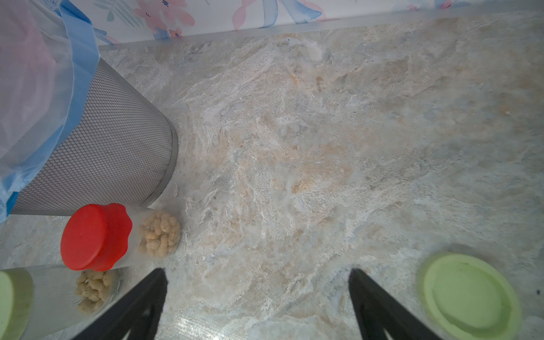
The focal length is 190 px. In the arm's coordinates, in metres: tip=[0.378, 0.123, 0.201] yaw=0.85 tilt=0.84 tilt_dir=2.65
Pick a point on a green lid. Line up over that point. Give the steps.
Green lid: at (467, 296)
Where the gripper would land: (294, 256)
Error right in the image: about 0.186 m
Error up in the image: about -0.034 m
Image right, in the arm's axes = (cos(yaw), sin(yaw)) = (cos(0.85), sin(0.85)) = (0.660, 0.751)
Image up, in the arm's axes = (-sin(yaw), cos(yaw)) = (-0.751, 0.660)
Move = error right * image right + error up * image up = 0.186 * (0.660, 0.751) + (-0.034) * (-0.751, 0.660) = (0.148, 0.117) m
Goal = tip + move = (0.378, 0.123) + (0.148, 0.117) = (0.526, 0.240) m
Distance to move = sqrt(0.148^2 + 0.117^2) = 0.189 m
Lined up to begin with (within 0.02 m)? 0.189 >= 0.02, so no
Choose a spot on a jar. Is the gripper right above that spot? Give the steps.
Jar: at (114, 235)
Where the gripper would land: (294, 256)
Error right in the image: about -0.185 m
Error up in the image: about 0.023 m
Image right, in the arm's axes = (cos(yaw), sin(yaw)) = (cos(0.85), sin(0.85)) = (0.660, 0.751)
Image up, in the arm's axes = (-sin(yaw), cos(yaw)) = (-0.751, 0.660)
Move = error right * image right + error up * image up = -0.185 * (0.660, 0.751) + 0.023 * (-0.751, 0.660) = (-0.139, -0.124) m
Goal = tip + move = (0.378, 0.123) + (-0.139, -0.124) = (0.239, -0.001) m
Distance to move = sqrt((-0.139)^2 + (-0.124)^2) = 0.186 m
Lined up (within 0.02 m)? 0.186 >= 0.02, so no
